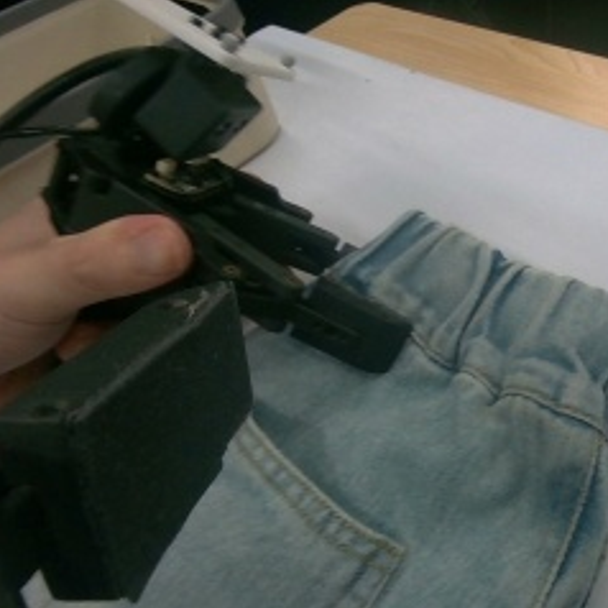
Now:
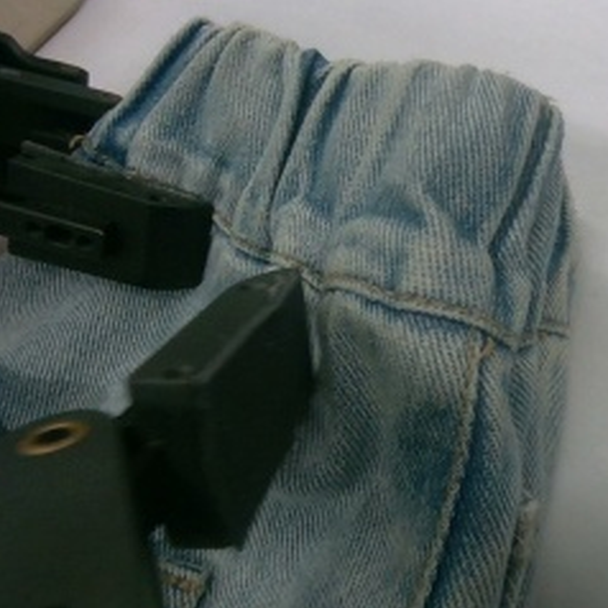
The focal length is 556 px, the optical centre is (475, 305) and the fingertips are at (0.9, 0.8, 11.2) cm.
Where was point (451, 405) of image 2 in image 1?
[583, 465]
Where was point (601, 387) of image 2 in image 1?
out of view
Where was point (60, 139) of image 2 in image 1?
[308, 262]
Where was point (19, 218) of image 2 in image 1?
[312, 318]
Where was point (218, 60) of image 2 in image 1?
[437, 243]
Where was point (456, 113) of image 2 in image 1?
[593, 314]
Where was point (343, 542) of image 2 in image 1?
[500, 536]
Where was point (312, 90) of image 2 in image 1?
[496, 274]
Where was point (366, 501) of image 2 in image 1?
[515, 514]
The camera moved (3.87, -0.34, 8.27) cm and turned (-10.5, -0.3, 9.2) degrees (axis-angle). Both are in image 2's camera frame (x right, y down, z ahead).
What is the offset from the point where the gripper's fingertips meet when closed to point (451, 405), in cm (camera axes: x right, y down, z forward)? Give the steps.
In image 1: (583, 465)
Lens distortion: small
With the camera's turn undone = (583, 465) rotated by (10.5, 0.3, -9.2) degrees = (598, 341)
Shift in x = 598 - 451 = 147 px
Pixels from centre = 598 - 475 = 123 px
Depth = (focal length * move right - pixels from centre * move ahead) / shift = (556 * 3.87 - 123 * 8.27) / 147 = (2151.72 - 1017.21) / 147 = 1134.51 / 147 = 7.7 cm
Right of the camera = (x - centre x) * depth / focal length = (451 - 475) * 7.7 / 556 = -0.3 cm
Down from the camera = (y - centre y) * depth / focal length = (405 - 305) * 7.7 / 556 = 1.4 cm
Offset = (right, down, depth) - fingertips = (-0.3, 1.4, 7.7) - (0.9, 0.8, 11.2) = (-1.2, 0.6, -3.5) cm
Between the fingers? maybe
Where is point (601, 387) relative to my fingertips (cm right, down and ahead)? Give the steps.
In image 1: out of view, so can't triangulate
Estimated depth ~ 12.5 cm
Right of the camera = (x - centre x) * depth / focal length = (601 - 475) * 12.5 / 556 = 2.8 cm
Down from the camera = (y - centre y) * depth / focal length = (387 - 305) * 12.5 / 556 = 1.8 cm
Offset = (right, down, depth) - fingertips = (2.8, 1.8, 12.5) - (0.9, 0.8, 11.2) = (1.9, 1.0, 1.3) cm
Between the fingers? maybe
